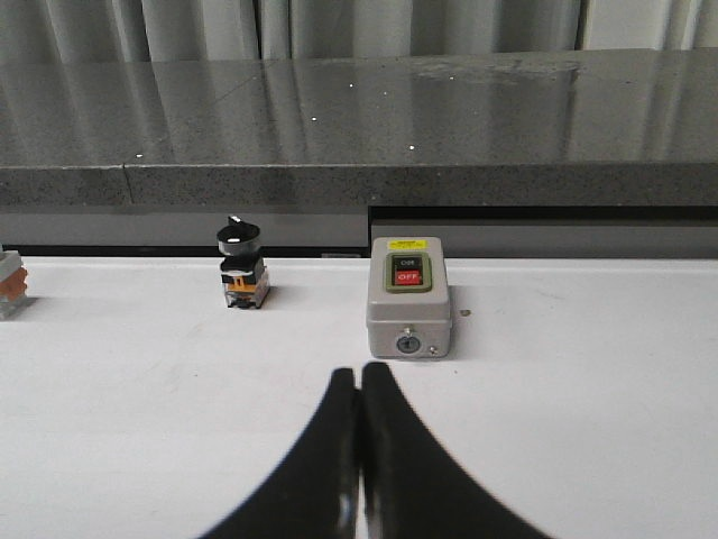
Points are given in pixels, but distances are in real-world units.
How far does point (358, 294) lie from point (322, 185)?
10.2 cm

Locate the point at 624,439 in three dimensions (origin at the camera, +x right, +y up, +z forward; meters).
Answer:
(0.155, -0.105, 0.321)

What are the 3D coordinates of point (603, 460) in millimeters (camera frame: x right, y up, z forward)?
(137, -113, 309)

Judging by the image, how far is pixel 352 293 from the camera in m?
0.473

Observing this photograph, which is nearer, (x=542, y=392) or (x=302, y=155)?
(x=542, y=392)

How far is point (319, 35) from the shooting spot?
1041 mm

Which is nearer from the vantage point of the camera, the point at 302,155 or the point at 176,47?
the point at 302,155

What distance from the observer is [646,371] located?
0.372 metres

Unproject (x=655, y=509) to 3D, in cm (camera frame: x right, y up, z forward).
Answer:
(15.1, -12.7, 28.0)

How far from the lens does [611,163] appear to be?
455 millimetres

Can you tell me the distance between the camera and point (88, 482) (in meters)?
0.311

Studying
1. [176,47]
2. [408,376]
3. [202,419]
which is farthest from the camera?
[176,47]

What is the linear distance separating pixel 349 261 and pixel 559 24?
0.745m

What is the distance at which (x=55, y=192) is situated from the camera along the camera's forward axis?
52.0 cm

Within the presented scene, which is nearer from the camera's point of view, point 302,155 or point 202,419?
point 202,419

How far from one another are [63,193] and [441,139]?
0.360 meters

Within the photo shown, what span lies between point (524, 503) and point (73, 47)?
1.156 metres

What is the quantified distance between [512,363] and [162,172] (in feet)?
1.113

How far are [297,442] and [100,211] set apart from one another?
52.3 cm

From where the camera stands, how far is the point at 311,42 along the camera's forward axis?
103.9 centimetres

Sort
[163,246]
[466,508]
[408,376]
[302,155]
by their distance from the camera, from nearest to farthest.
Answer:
1. [466,508]
2. [408,376]
3. [302,155]
4. [163,246]

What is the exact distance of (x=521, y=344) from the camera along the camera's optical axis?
15.82 inches

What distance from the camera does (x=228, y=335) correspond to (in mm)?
428
